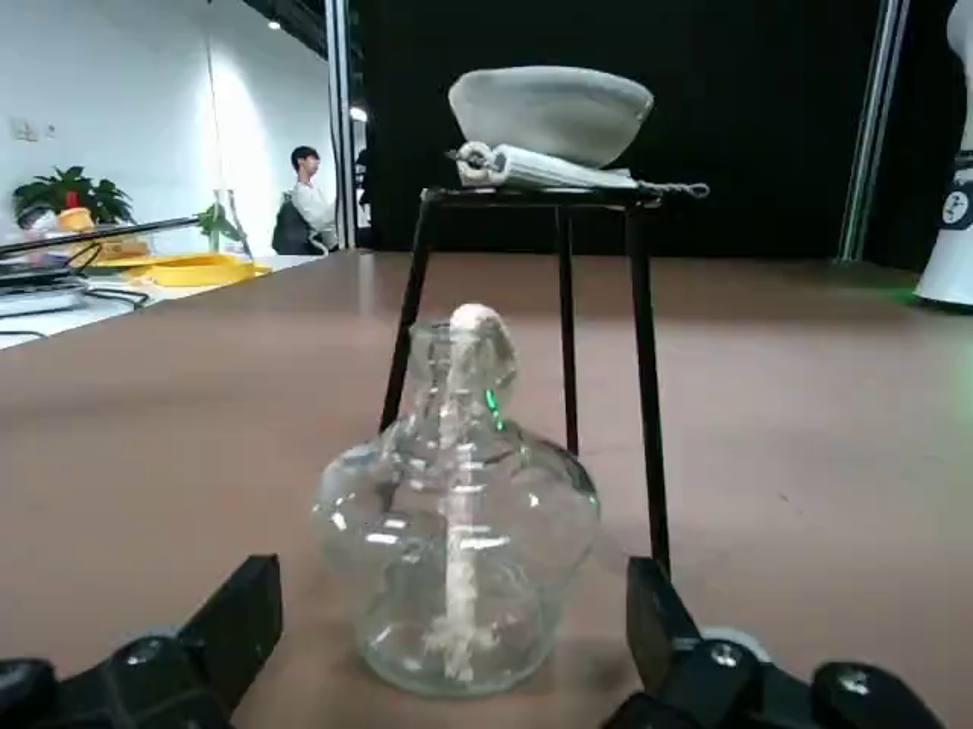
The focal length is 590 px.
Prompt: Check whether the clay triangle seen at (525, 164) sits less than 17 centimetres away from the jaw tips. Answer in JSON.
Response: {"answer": true}

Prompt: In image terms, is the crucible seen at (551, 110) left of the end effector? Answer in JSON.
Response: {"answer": false}

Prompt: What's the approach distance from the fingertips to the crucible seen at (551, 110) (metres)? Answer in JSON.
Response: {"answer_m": 0.028}

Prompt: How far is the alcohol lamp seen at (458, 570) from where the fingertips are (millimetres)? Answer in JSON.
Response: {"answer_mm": 20}

